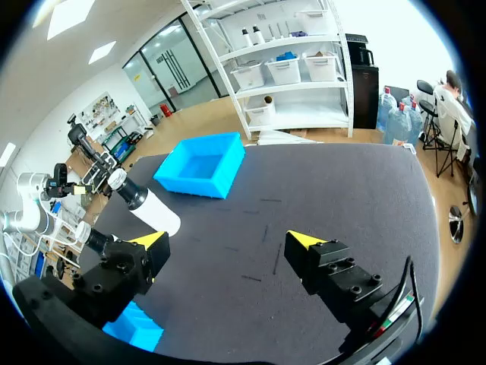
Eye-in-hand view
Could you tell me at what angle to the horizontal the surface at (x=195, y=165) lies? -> 2 degrees
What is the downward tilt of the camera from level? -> 46 degrees
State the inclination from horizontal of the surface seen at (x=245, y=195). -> 0 degrees
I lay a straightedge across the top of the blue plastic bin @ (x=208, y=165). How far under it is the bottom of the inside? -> 67 millimetres
